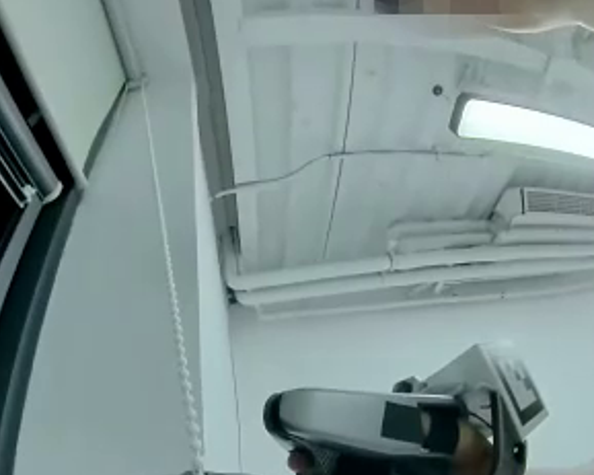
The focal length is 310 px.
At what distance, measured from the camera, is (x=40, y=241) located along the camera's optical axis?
392 millimetres

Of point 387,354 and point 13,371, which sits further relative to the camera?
point 387,354

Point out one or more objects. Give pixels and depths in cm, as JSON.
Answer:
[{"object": "wall", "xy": [93, 313], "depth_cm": 34.8}]

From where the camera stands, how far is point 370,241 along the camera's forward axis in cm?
235.0

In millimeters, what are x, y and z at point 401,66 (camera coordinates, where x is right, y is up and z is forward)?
(522, 818, 1527)

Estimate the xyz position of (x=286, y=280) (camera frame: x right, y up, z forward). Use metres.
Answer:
(-0.055, -0.247, 1.837)

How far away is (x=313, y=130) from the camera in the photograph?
167.5 cm

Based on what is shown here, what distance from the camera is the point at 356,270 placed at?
6.304 feet

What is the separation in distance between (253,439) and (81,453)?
159.5 centimetres

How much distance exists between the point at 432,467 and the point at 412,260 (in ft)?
6.369

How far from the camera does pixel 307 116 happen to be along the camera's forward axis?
1.612 m

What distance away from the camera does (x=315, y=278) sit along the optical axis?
188.2 centimetres

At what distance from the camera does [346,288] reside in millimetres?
1994

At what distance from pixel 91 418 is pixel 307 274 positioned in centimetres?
163.7

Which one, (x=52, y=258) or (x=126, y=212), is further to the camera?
(x=126, y=212)

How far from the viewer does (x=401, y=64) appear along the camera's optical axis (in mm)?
1517

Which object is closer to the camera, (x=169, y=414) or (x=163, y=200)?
(x=169, y=414)

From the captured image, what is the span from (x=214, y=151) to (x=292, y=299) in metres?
0.979
